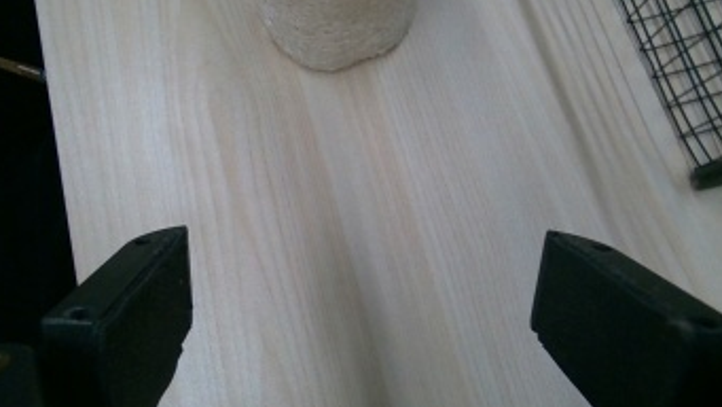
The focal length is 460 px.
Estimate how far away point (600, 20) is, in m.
0.191
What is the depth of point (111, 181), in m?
0.188
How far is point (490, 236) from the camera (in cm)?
17.5
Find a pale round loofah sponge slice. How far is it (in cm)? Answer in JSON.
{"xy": [337, 7], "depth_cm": 15.4}
